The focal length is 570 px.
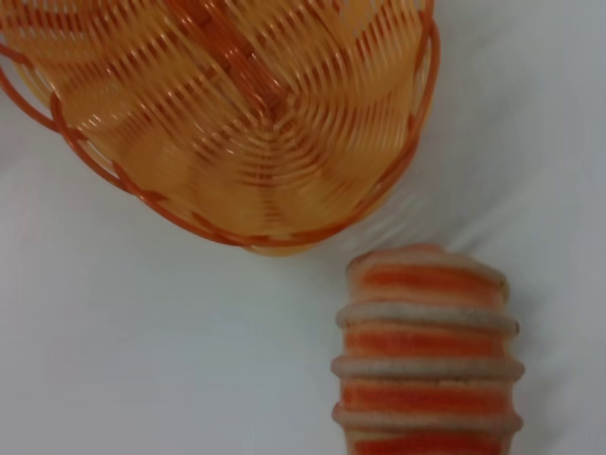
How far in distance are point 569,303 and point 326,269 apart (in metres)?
0.087

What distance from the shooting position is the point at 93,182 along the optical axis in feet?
0.731

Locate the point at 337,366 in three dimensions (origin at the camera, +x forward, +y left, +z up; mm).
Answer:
(183, -9, -44)

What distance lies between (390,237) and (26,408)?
0.147m

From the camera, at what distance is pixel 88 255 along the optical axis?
0.716 feet

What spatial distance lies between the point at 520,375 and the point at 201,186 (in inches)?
4.71

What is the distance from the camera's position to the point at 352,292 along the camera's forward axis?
0.647 feet

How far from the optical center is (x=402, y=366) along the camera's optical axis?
0.170m

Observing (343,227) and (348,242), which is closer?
(343,227)

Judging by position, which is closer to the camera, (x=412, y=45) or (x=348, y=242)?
(x=412, y=45)

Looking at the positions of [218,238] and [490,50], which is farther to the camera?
[490,50]

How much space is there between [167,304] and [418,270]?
9.5 centimetres

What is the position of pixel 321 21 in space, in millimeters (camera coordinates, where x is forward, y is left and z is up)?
(212, -5, 76)

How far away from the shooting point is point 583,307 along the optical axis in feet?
0.672

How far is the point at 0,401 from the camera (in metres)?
0.211

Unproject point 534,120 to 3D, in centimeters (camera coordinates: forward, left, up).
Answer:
(21.6, -8.4, 4.1)

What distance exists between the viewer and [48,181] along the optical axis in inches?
8.82

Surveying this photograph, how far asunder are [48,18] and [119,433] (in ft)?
0.492

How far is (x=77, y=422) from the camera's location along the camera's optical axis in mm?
209

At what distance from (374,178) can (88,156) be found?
0.088m

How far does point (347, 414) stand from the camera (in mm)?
172
